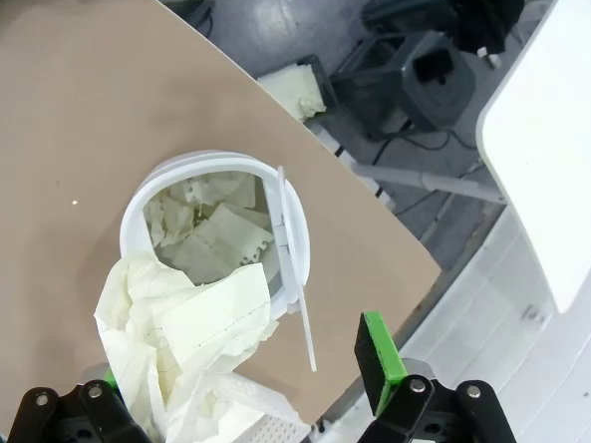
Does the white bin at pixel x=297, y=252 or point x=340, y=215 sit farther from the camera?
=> point x=340, y=215
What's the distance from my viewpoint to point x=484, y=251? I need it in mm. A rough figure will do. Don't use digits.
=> one thousand six hundred thirty-one millimetres
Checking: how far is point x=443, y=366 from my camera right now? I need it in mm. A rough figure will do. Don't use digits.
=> one thousand three hundred ninety-two millimetres
